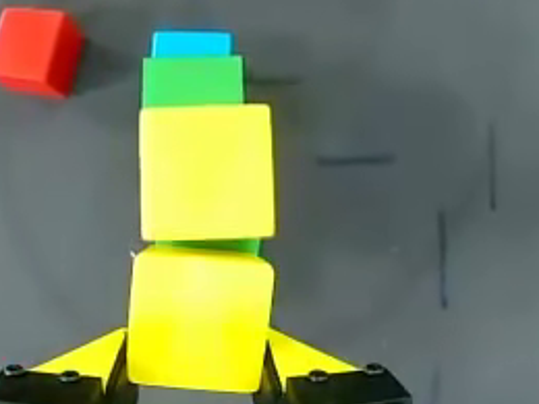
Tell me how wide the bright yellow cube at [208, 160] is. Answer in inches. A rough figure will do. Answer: approx. 1in
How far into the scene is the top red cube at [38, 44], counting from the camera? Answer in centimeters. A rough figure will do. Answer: approx. 16cm
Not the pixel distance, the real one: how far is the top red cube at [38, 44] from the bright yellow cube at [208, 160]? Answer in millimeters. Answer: approx. 105mm
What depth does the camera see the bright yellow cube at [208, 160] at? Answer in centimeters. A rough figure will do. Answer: approx. 10cm
